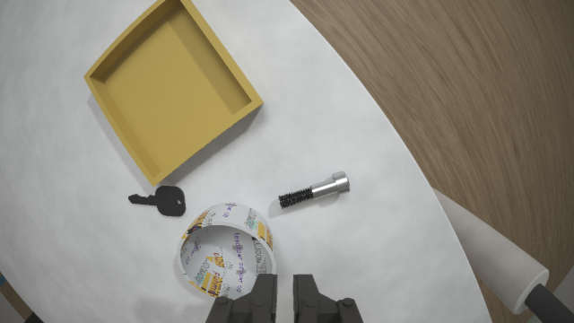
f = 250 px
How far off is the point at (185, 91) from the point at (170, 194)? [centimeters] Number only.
7.3

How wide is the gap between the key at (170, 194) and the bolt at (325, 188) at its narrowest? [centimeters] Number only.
6.8

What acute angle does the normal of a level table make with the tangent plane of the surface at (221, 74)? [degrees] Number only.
90

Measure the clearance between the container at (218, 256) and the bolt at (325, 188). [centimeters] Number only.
1.6

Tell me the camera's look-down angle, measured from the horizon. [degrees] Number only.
75

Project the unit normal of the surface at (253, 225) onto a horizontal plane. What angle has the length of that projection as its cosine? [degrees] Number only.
1

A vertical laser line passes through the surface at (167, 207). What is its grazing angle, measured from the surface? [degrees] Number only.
90

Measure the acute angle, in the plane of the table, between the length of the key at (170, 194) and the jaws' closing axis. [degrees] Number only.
1

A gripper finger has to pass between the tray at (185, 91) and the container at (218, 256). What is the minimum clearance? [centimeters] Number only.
3.4

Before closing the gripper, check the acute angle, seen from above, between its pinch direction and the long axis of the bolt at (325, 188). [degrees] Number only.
18

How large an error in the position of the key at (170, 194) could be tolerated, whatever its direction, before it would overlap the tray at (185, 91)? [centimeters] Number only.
0.5

